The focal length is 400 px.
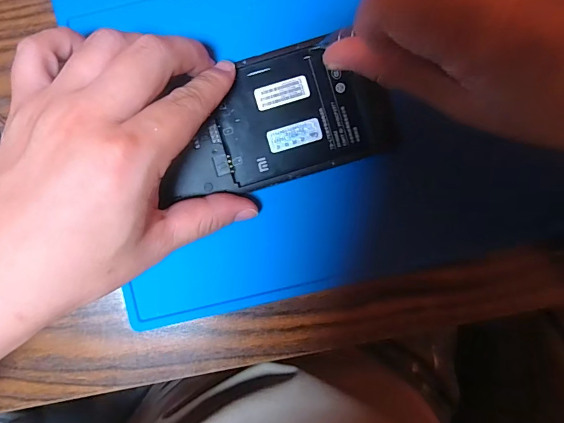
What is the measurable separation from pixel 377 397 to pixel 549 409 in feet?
0.799

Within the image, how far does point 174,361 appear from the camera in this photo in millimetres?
243

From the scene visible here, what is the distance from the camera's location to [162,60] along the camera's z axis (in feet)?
0.549

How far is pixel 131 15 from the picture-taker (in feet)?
0.701

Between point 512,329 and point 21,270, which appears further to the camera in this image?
point 512,329

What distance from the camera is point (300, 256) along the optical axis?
23.9 cm

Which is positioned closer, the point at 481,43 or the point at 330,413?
the point at 481,43

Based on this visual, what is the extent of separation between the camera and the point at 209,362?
0.244 m

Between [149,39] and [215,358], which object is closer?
[149,39]

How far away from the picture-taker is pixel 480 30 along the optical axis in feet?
0.359

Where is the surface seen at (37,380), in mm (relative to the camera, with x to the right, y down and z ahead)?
(-148, 100, 237)

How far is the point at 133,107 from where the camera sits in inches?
6.49

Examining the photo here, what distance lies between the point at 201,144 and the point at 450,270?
169mm

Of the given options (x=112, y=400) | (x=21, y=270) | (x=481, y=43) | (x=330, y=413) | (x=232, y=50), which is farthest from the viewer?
(x=112, y=400)

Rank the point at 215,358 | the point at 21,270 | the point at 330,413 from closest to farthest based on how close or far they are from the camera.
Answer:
1. the point at 21,270
2. the point at 215,358
3. the point at 330,413

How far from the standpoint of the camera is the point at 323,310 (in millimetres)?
245

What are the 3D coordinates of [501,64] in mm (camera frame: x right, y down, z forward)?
(62, -42, 114)

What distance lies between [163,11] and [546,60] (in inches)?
7.55

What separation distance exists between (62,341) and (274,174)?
0.528ft

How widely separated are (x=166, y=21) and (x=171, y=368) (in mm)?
206

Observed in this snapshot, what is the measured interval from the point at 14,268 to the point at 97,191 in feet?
0.158

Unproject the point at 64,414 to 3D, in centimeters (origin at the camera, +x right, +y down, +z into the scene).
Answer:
(-26.3, 24.1, 48.2)

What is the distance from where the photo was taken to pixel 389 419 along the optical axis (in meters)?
0.346
